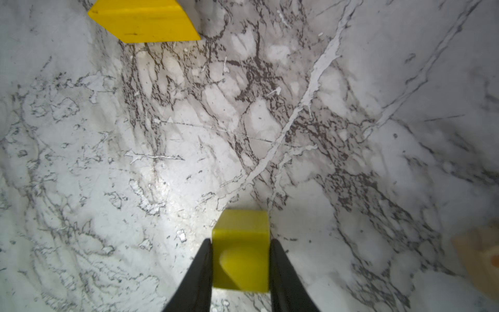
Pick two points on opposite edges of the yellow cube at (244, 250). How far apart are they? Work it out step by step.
Actual span ≈ 2.8 cm
Edge pixels: (212, 249), (269, 251)
Apparent span = √((269 - 212)² + (251 - 249)²) = 57 px
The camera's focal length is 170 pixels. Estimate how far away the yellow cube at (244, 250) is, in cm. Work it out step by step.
Depth = focal length × actual span / apparent span = 170 × 2.8 / 57 = 8.4 cm
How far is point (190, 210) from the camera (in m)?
0.123
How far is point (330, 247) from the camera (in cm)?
11.1
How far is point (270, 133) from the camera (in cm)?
11.5
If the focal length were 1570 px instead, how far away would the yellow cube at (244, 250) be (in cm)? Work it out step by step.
Depth = focal length × actual span / apparent span = 1570 × 2.8 / 57 = 77.1 cm
